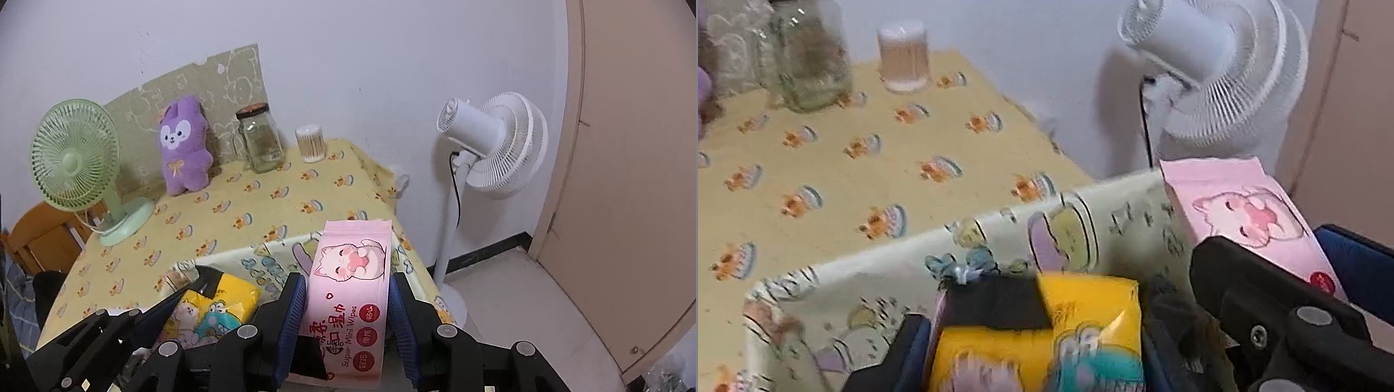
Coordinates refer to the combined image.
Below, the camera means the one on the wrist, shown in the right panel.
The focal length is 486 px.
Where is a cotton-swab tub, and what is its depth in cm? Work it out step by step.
Position in the image: (904, 57)
Opposite edges: (879, 60), (929, 56)
Apparent size = √((929 - 879)² + (60 - 56)²) = 50 px
Real size ≈ 5.5 cm
Distance from the camera = focal length · real size / apparent size = 486 · 5.5 / 50 = 53.5 cm
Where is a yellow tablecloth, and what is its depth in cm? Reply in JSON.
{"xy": [835, 156], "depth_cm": 41.2}
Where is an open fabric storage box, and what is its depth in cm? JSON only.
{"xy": [835, 306], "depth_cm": 16.9}
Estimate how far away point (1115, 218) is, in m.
0.216
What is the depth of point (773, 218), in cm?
33.9
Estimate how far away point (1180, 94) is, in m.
0.689
